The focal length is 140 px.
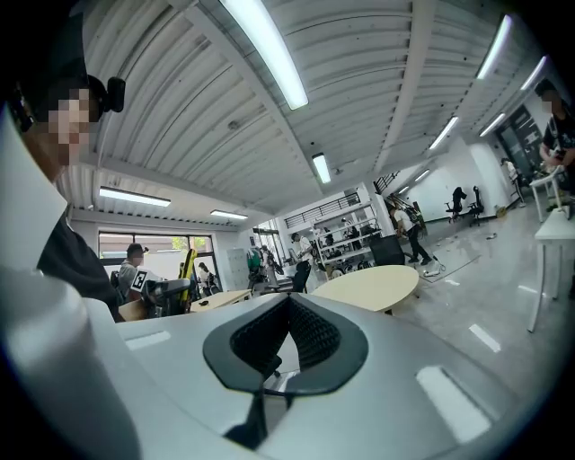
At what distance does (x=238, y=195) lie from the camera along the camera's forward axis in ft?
10.721

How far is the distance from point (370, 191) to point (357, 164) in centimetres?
107.0

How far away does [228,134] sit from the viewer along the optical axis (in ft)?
4.982

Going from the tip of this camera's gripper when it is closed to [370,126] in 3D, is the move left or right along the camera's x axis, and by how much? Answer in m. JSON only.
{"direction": "right", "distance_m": 1.504}

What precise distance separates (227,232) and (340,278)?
4760 millimetres

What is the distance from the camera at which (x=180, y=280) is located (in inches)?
10.22

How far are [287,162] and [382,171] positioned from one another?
3313 millimetres

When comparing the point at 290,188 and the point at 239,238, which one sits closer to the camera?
the point at 290,188

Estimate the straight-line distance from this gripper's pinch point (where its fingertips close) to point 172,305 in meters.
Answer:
0.348

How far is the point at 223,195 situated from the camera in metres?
2.927

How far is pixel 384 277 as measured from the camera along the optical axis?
3.635ft

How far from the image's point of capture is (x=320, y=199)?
455.8 cm

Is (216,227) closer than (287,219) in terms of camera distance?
Yes

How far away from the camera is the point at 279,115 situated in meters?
1.284

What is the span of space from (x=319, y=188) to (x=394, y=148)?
236.5 cm

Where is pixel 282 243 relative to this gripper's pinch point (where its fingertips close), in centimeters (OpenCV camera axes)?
(-29.6, 70.8, 612.9)

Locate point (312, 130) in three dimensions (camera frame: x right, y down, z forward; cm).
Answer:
(36.6, -153.6, 186.6)

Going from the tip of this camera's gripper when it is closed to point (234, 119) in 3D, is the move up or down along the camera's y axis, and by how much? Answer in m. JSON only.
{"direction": "up", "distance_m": 1.376}

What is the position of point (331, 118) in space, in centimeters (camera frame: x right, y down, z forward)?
(64.8, -165.6, 167.0)

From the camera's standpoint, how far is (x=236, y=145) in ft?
5.820

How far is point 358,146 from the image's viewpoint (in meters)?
2.515

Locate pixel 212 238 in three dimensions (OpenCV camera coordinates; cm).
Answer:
(-284.9, 40.9, 464.0)

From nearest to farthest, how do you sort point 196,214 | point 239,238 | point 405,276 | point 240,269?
1. point 405,276
2. point 196,214
3. point 240,269
4. point 239,238

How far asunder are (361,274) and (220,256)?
4.505 m

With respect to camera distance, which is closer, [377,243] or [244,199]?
[377,243]

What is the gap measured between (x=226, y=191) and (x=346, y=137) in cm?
277.1

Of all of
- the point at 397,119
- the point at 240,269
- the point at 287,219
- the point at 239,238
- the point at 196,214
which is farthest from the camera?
the point at 287,219
